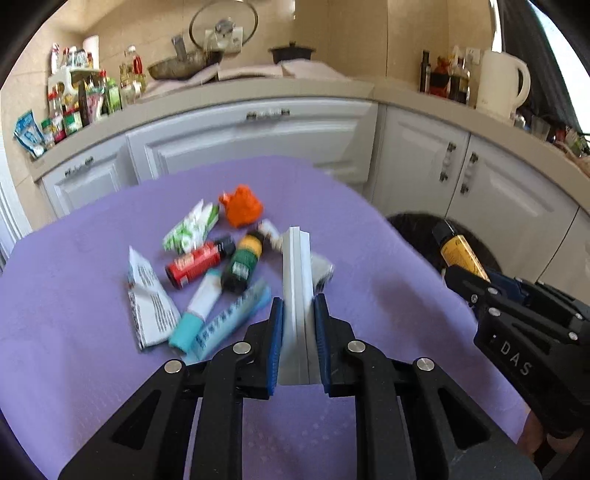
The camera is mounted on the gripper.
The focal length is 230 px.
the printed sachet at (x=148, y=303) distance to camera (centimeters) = 15
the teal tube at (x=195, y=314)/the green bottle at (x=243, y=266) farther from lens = green bottle
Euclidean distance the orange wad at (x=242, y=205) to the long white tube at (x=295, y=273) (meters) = 0.14
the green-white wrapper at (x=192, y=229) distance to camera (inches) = 8
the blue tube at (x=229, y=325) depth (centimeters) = 15
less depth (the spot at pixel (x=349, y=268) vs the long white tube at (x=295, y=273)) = long white tube at (x=295, y=273)
